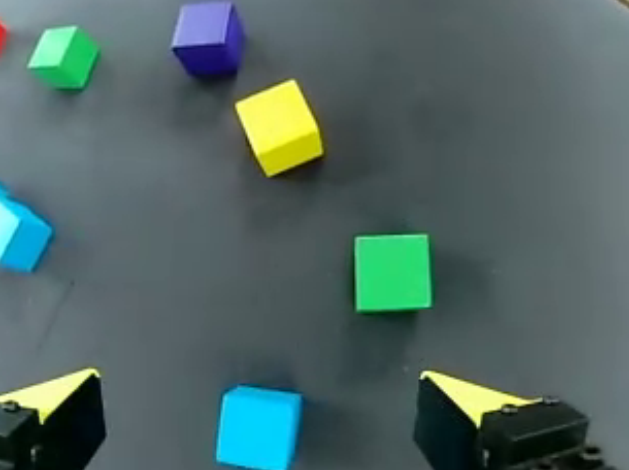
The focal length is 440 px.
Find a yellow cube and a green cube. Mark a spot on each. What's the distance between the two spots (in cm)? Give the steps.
Yellow cube: pixel (275, 116), depth ~ 19.5 cm
Green cube: pixel (390, 262), depth ~ 17.0 cm
Offset across the image ~ 7.9 cm
Depth offset = 19.5 - 17.0 = 2.5 cm
Total distance = sqrt(offset across the image**2 + depth offset**2) = sqrt(7.9**2 + 2.5**2) = 8.3 cm
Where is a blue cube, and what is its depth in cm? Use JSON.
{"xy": [258, 417], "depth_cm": 16.6}
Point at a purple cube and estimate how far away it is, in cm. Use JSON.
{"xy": [207, 36], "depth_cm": 21.3}
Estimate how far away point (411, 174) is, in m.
0.206
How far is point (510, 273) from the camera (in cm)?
18.4
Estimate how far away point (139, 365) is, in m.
0.211
